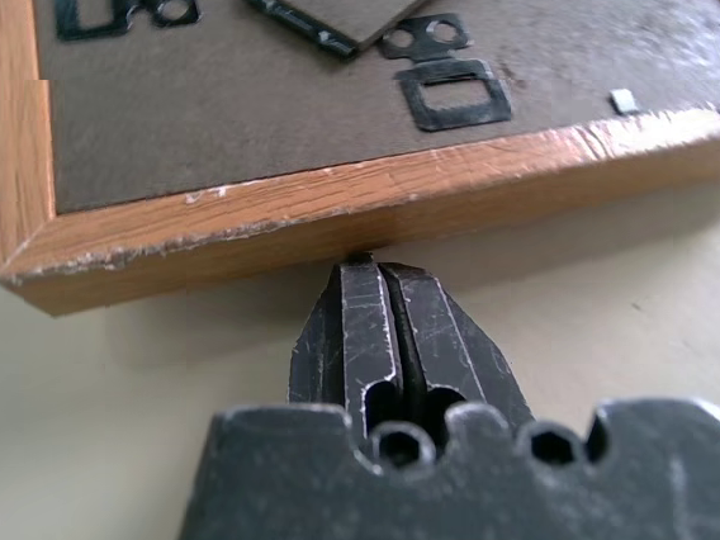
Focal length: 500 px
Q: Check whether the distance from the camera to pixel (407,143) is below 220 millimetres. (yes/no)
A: Yes.
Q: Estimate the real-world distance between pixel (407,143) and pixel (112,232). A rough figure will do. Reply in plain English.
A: Measured in 3D, the distance from pixel (407,143) to pixel (112,232) is 5 centimetres.
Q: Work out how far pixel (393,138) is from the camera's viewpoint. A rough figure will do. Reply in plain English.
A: The distance between the lens and pixel (393,138) is 10 centimetres.
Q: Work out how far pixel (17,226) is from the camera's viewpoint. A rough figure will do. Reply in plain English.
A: Pixel (17,226) has a depth from the camera of 8 centimetres.
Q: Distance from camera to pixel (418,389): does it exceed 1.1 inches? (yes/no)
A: Yes.
